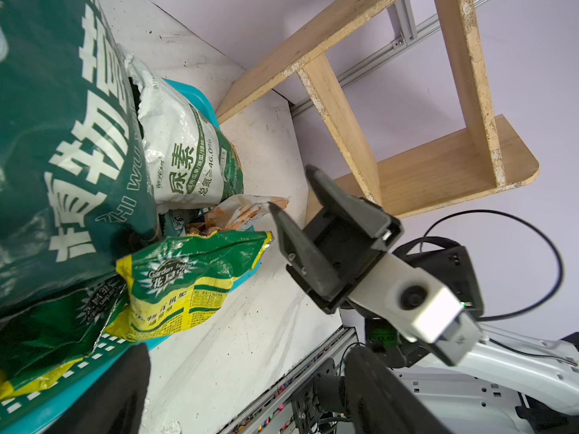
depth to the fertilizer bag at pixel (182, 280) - 16.3 cm
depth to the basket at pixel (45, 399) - 15.2 cm
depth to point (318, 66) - 51.2 cm
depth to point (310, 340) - 63.5 cm
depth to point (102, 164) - 10.8 cm
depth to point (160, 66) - 44.9 cm
